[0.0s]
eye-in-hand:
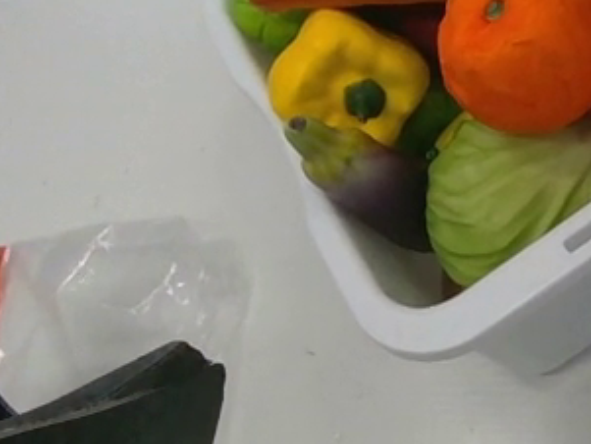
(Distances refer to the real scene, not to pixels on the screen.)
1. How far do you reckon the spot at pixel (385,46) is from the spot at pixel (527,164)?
10.0 centimetres
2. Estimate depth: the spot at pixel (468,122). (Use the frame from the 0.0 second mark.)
38.2 centimetres
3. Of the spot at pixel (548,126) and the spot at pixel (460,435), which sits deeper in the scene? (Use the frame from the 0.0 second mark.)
the spot at pixel (460,435)
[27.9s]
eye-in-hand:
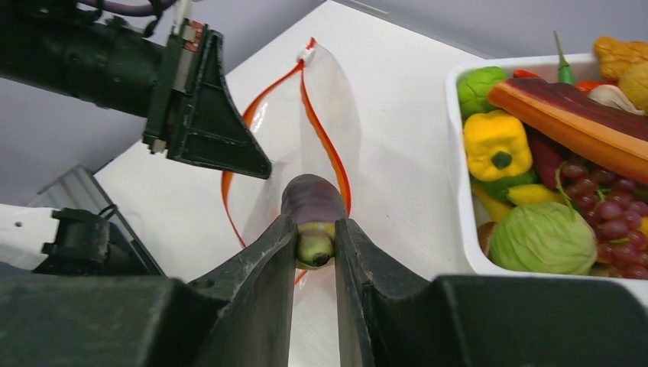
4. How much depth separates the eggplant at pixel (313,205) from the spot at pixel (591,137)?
16.9 centimetres
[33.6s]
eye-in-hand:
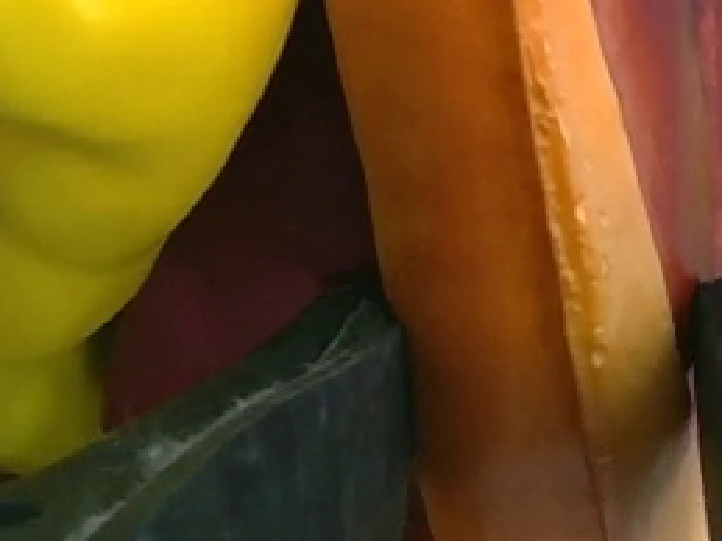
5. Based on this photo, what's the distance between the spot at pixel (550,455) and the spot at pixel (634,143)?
3.4 centimetres
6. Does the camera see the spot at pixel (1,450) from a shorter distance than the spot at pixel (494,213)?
no
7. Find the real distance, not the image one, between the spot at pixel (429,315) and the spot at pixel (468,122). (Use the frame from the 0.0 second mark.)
9.7 centimetres
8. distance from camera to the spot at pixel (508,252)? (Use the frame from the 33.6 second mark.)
11.4 centimetres
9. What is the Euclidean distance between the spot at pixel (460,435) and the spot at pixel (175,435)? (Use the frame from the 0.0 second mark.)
35.8 centimetres
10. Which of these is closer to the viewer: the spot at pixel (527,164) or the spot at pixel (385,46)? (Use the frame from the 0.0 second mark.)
the spot at pixel (527,164)
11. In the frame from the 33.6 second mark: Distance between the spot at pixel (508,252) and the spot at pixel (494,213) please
0.4 centimetres
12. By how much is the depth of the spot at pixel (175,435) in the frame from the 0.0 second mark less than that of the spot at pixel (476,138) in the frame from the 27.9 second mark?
23.3 centimetres
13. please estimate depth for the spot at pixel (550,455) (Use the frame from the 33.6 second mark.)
12.4 centimetres
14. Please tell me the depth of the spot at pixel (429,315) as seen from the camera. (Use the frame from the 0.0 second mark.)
33.9 centimetres
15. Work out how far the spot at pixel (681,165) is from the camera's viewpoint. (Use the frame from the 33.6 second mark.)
12.4 centimetres
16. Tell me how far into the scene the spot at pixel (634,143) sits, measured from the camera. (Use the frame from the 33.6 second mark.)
11.3 centimetres
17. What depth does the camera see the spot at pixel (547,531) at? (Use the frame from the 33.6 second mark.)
13.0 centimetres
